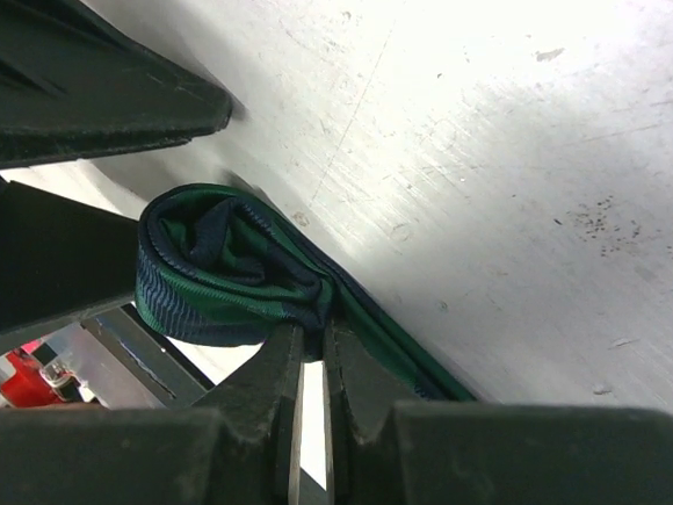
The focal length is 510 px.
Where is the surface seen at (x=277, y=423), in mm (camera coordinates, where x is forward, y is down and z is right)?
(75, 25, -9)

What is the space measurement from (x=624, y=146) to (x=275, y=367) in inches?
2.73

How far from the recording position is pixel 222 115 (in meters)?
0.119

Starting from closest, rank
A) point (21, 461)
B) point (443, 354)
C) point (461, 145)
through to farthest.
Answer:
point (21, 461), point (461, 145), point (443, 354)

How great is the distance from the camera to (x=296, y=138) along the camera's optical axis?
0.117 m

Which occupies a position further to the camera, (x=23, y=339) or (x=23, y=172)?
(x=23, y=172)

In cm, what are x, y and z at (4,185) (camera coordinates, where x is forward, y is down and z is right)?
(17.3, -2.4, -11.7)

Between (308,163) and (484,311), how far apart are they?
53 millimetres

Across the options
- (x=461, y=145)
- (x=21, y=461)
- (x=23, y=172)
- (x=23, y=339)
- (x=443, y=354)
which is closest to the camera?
(x=21, y=461)

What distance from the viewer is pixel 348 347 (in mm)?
109

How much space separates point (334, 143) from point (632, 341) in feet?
0.232

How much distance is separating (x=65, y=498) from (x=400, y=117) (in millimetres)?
82

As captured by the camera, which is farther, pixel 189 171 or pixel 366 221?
pixel 189 171

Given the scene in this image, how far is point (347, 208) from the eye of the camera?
121mm

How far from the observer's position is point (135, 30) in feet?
0.426

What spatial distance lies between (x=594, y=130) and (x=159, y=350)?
31.2cm

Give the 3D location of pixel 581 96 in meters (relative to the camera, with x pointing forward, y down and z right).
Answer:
(0.073, -0.022, 0.035)

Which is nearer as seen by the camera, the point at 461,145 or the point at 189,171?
the point at 461,145

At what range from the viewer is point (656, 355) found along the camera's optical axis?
3.64 inches

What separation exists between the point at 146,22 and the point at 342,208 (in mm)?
68

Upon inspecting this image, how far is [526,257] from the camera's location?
3.83 inches

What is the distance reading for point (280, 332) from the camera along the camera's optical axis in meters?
0.121

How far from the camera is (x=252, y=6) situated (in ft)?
0.330
